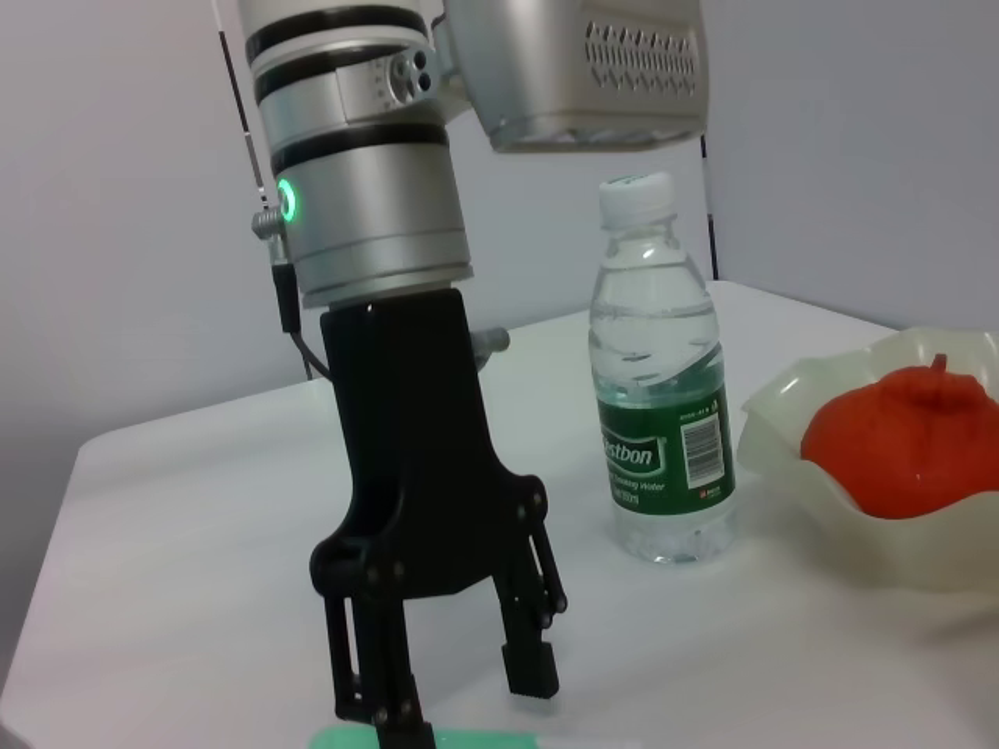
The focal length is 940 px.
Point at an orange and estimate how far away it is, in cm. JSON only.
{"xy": [898, 445], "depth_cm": 42.2}
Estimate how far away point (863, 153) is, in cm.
70.0
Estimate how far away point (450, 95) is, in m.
0.26
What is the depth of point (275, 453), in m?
0.69
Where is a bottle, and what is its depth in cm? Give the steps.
Location: (664, 423)
Opposite edges: (629, 179), (686, 559)
Size in the image = sqrt((686 - 629)^2 + (559 - 179)^2) = 384 px
Actual size: about 17.8 cm
Depth = focal length * actual size / size in the image = 940 * 17.8 / 384 = 43.6 cm
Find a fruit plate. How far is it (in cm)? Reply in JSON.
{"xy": [795, 418], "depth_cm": 48.9}
